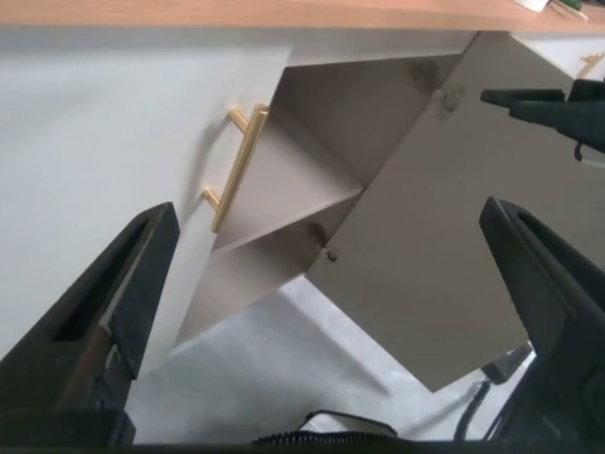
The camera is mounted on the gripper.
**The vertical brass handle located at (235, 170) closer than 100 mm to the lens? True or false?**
false

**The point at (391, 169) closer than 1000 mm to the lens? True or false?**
true

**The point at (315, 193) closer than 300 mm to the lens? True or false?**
false

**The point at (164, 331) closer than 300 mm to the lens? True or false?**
false

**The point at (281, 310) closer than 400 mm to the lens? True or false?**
false

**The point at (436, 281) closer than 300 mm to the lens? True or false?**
false

